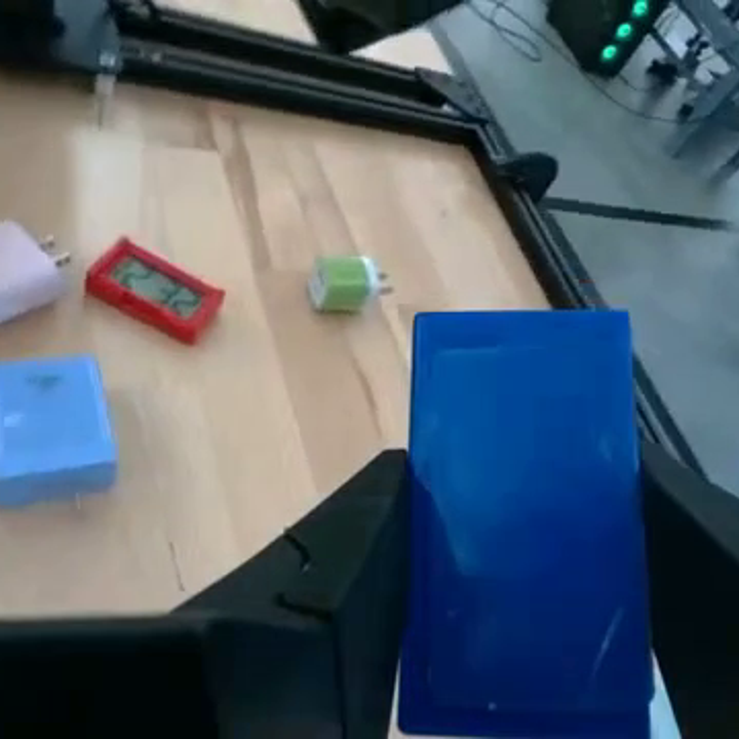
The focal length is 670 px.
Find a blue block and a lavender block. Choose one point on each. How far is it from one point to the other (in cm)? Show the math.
Blue block: pixel (522, 493), depth ~ 9.6 cm
Lavender block: pixel (50, 428), depth ~ 27.9 cm
Difference across the image ~ 18.2 cm
Depth difference = 27.9 - 9.6 = 18.3 cm
Total distance = sqrt(difference across the image**2 + depth difference**2) = sqrt(18.2**2 + 18.3**2) = 25.8 cm
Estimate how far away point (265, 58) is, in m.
0.53
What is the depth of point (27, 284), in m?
0.31
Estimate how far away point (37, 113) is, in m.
0.40
